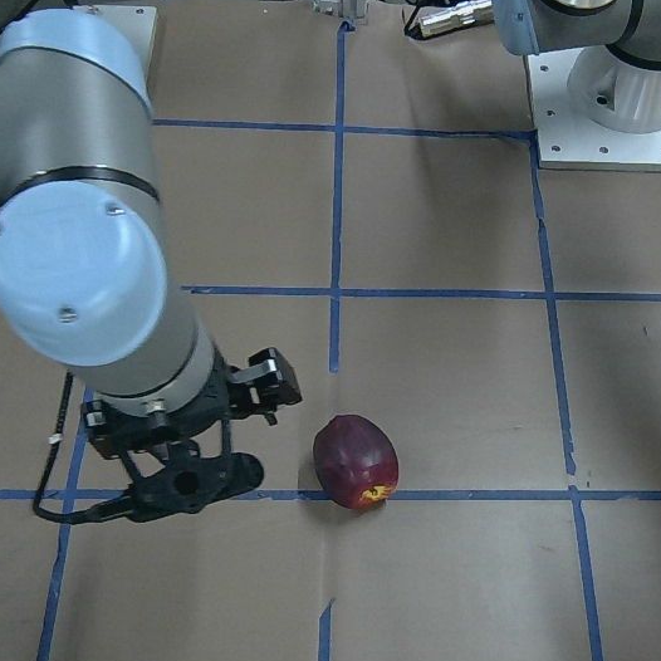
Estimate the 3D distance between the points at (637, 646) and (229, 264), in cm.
58.2
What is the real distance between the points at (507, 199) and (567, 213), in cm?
7.3
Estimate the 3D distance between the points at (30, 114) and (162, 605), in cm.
49.5
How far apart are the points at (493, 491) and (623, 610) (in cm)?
16.2
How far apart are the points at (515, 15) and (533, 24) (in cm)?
2.4
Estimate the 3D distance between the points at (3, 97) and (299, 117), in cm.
68.0
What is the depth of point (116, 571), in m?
0.806
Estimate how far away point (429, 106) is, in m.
1.113
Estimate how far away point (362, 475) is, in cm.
79.4
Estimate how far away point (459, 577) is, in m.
0.820
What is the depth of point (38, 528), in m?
0.823
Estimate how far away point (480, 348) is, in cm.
94.4
